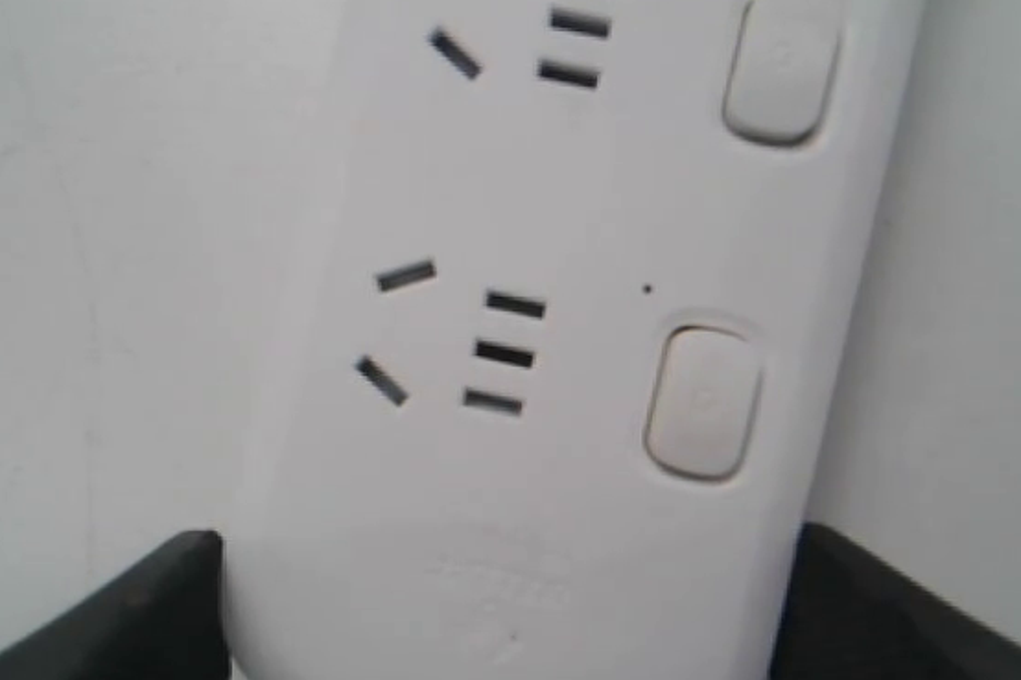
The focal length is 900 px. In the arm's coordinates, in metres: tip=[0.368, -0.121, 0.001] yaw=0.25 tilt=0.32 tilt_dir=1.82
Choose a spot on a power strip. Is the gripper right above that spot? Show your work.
Power strip: at (516, 542)
Going straight down, the gripper lands at: (506, 630)
Gap right in the picture ≈ 0.001 m
Gap up in the picture ≈ 0.013 m
Picture right, in the arm's axes = (cos(yaw), sin(yaw)) = (cos(0.25), sin(0.25)) = (0.969, 0.247)
Picture up, in the arm's axes = (-sin(yaw), cos(yaw)) = (-0.247, 0.969)
Move = gap right × picture right + gap up × picture up = 0.001 × (0.969, 0.247) + 0.013 × (-0.247, 0.969) = (-0.002, 0.013) m
Target = tip + move = (0.368, -0.121) + (-0.002, 0.013) = (0.366, -0.108) m
Distance to move = √((-0.002)² + 0.013²) = 0.013 m
Lined up (within 0.02 m)? 0.013 < 0.02, so yes
